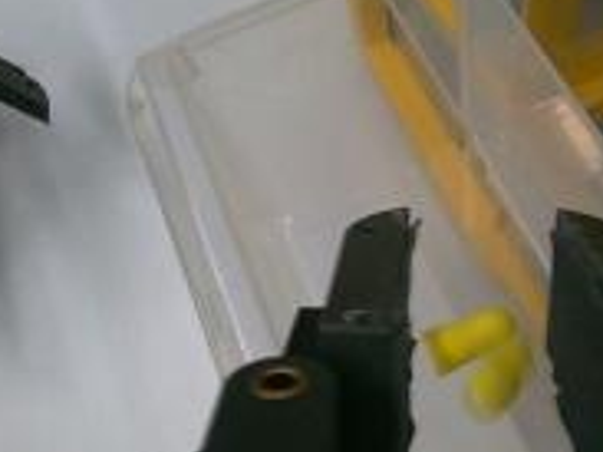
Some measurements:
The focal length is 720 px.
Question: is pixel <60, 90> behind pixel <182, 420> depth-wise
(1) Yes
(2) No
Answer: 1

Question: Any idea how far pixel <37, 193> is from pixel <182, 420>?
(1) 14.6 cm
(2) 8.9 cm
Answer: 1

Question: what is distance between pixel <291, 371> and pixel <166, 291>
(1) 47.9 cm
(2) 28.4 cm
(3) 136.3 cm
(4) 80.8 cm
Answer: 2

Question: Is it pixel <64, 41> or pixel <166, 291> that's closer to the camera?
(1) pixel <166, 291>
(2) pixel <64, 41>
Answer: 1

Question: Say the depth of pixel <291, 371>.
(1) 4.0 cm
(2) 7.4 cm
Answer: 2

